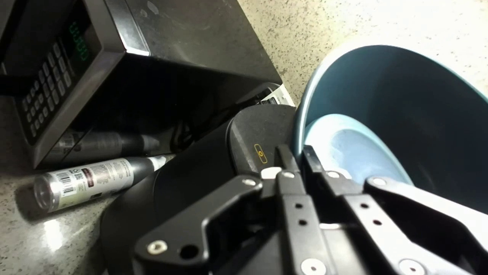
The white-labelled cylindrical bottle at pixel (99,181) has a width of 5.0 cm.
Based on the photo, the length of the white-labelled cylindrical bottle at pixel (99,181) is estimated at 21.9 cm.
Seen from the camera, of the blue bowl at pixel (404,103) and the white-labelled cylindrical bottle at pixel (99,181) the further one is the white-labelled cylindrical bottle.
